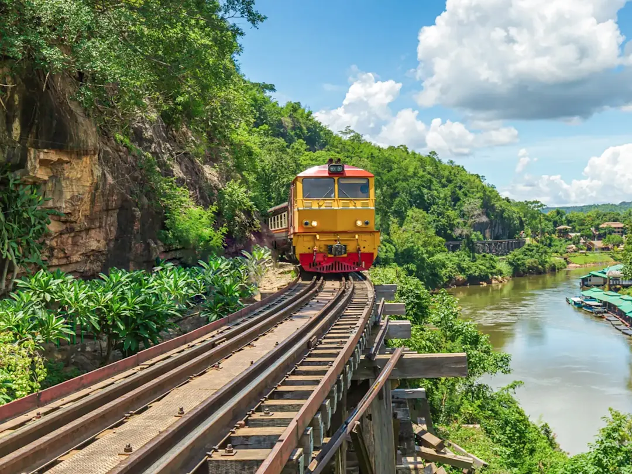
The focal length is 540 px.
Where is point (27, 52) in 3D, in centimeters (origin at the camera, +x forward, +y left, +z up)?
(1016, 542, 347)

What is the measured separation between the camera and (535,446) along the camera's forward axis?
16766 millimetres

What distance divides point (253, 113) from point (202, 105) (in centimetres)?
2164

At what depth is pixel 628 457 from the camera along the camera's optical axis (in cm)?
1445

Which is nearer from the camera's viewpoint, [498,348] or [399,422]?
[399,422]

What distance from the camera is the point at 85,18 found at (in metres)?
10.3

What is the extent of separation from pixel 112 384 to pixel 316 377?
209cm

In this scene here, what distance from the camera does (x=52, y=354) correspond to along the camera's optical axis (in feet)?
32.6

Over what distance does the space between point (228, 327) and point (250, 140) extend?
21.0 metres

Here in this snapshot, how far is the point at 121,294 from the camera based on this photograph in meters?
9.50

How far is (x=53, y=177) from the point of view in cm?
1126

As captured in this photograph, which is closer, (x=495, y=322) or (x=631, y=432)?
(x=631, y=432)

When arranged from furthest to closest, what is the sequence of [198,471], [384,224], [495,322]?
[384,224] > [495,322] > [198,471]

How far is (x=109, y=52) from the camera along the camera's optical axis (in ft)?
35.4

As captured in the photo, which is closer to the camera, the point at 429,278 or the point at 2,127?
the point at 2,127

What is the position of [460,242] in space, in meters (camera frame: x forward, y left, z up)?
(78.44, -20.95, -0.81)

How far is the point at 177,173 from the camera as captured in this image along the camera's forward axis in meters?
20.1

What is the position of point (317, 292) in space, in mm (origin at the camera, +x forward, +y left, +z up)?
(13578, -37, -1390)

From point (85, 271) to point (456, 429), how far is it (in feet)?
42.6

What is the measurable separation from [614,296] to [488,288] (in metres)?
18.5

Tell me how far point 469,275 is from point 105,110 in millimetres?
58619

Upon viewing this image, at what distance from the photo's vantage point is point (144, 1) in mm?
12422

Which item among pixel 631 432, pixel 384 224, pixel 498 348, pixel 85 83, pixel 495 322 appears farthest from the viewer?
pixel 384 224
